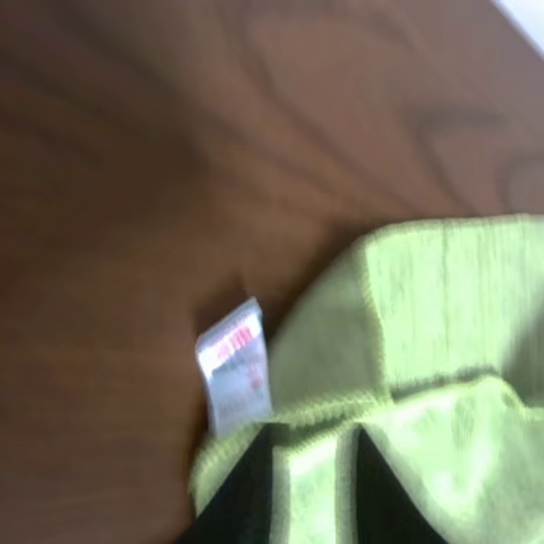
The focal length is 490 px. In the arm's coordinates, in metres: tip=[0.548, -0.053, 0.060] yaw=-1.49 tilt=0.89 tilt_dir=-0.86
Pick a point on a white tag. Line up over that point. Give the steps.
White tag: pixel (233, 355)
Spot straight below the gripper: (140, 390)
Error right in the picture ≈ 0.031 m
Error up in the picture ≈ 0.008 m
Picture right, in the arm's axes = (cos(yaw), sin(yaw)) = (cos(-1.49), sin(-1.49)) = (0.081, -0.997)
Picture up, in the arm's axes = (-sin(yaw), cos(yaw)) = (0.997, 0.081)
Move = error right · picture right + error up · picture up = 0.031 · (0.081, -0.997) + 0.008 · (0.997, 0.081) = (0.010, -0.030) m
Goal = tip + move = (0.548, -0.053) + (0.010, -0.030) = (0.558, -0.083) m
Distance to move = √(0.010² + (-0.030)²) = 0.032 m
Lined up to begin with (within 0.02 m)? 0.032 ≥ 0.02, so no
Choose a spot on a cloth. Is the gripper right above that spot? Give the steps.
Cloth: pixel (417, 342)
Spot straight below the gripper: (140, 390)
Error right in the picture ≈ 0.139 m
Error up in the picture ≈ 0.004 m
Picture right, in the arm's axes = (cos(yaw), sin(yaw)) = (cos(-1.49), sin(-1.49)) = (0.081, -0.997)
Picture up, in the arm's axes = (-sin(yaw), cos(yaw)) = (0.997, 0.081)
Move = error right · picture right + error up · picture up = 0.139 · (0.081, -0.997) + 0.004 · (0.997, 0.081) = (0.015, -0.138) m
Goal = tip + move = (0.548, -0.053) + (0.015, -0.138) = (0.563, -0.191) m
Distance to move = √(0.015² + (-0.138)²) = 0.139 m
Lined up (within 0.02 m)? 0.139 ≥ 0.02, so no
